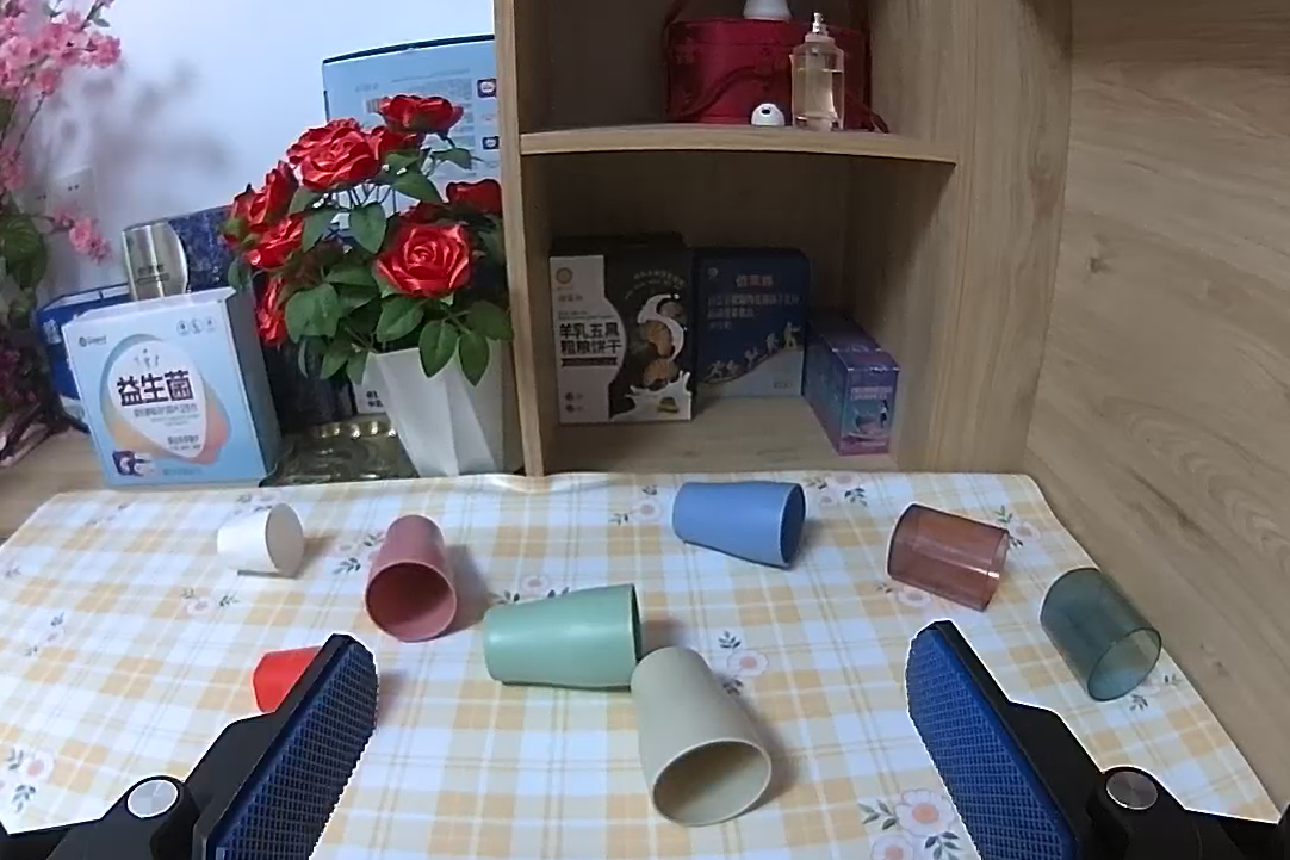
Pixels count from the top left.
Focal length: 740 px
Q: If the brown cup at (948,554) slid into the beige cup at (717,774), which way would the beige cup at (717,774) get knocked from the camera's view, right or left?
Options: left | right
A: left
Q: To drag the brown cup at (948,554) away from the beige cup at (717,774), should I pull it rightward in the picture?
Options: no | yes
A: yes
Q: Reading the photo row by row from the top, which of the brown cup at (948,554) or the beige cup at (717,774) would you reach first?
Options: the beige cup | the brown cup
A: the brown cup
